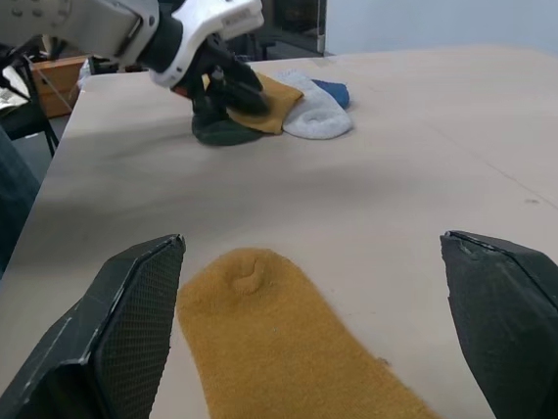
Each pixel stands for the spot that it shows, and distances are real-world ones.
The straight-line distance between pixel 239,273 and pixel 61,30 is 21.3cm.
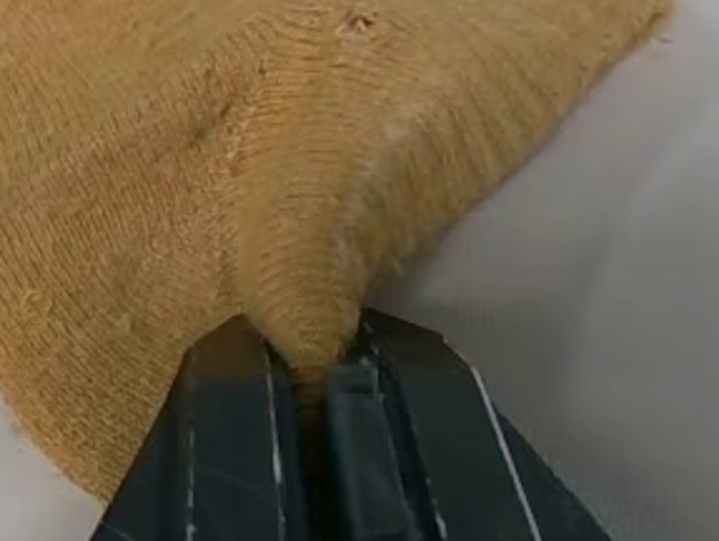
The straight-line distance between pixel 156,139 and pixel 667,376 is 5.5cm.
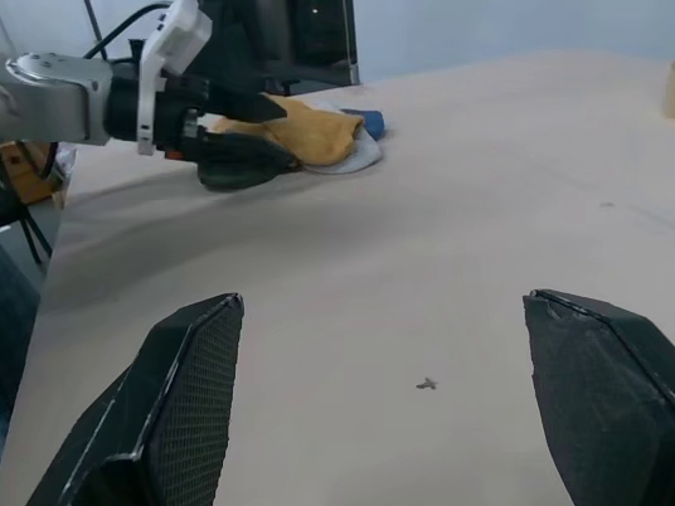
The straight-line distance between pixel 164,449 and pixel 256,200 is 35.2cm.
